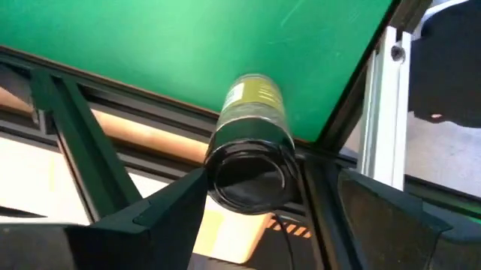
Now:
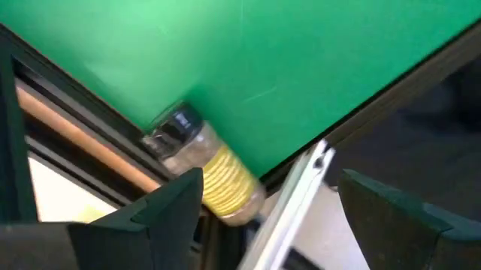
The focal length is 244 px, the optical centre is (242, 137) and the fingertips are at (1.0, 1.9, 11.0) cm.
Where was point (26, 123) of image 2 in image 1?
[113, 143]
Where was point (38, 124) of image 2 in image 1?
[121, 141]
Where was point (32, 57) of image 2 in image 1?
[96, 82]
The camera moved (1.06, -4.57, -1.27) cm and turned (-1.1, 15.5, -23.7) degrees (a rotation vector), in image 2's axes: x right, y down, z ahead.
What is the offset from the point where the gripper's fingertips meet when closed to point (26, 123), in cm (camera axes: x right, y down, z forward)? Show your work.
Same point in image 1: (113, 143)
Lens distortion: small
Corrected for the turn = (113, 143) rotated by (1.1, -15.5, 23.7) degrees = (25, 60)
Shift in y = 60 - 123 = -63 px
Pixels from centre = 60 - 137 = -77 px
Depth = (focal length * move down - pixels from centre * move ahead) / shift = (244 * (-4.57) - (-77) * (-1.27)) / (-63) = (-1115.08 - 97.79) / (-63) = -1212.87 / (-63) = 19.3 cm
Right of the camera ~ -17.3 cm
Down from the camera ~ -1.1 cm
Offset = (right, down, depth) - fingertips = (-17.3, -1.1, 19.3) - (1.0, 1.9, 11.0) = (-18.3, -3.0, 8.3) cm
Between the fingers? no
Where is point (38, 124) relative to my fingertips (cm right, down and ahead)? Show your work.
Same point in image 1: (121, 141)
Lens distortion: small
Corrected for the turn = (121, 141) rotated by (1.1, -15.5, 23.7) degrees = (37, 63)
Shift in y = 63 - 124 = -61 px
Pixels from centre = 63 - 137 = -74 px
Depth = (focal length * move down - pixels from centre * move ahead) / shift = (244 * (-4.57) - (-74) * (-1.27)) / (-61) = (-1115.08 - 93.98) / (-61) = -1209.06 / (-61) = 19.8 cm
Right of the camera ~ -16.8 cm
Down from the camera ~ -1.0 cm
Offset = (right, down, depth) - fingertips = (-16.8, -1.0, 19.8) - (1.0, 1.9, 11.0) = (-17.8, -2.9, 8.8) cm
Between the fingers? no
